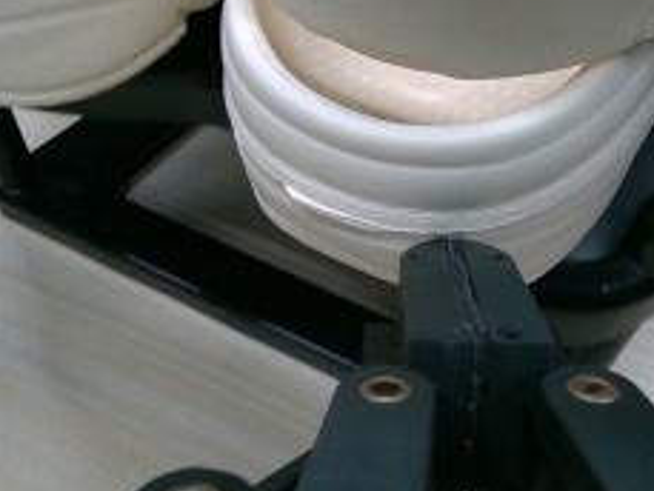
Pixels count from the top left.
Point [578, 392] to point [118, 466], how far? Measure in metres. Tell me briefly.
As the crow flies, point [578, 392] to point [118, 466] is 0.191 m.
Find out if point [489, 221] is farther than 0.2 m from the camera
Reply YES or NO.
NO.
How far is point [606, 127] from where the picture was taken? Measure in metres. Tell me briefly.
Point [606, 127] appears at a camera distance of 0.120 m.
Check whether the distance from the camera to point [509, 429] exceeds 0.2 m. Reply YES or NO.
NO.
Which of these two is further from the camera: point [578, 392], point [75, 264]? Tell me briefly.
Of the pair point [578, 392] and point [75, 264], the one farther out is point [75, 264].
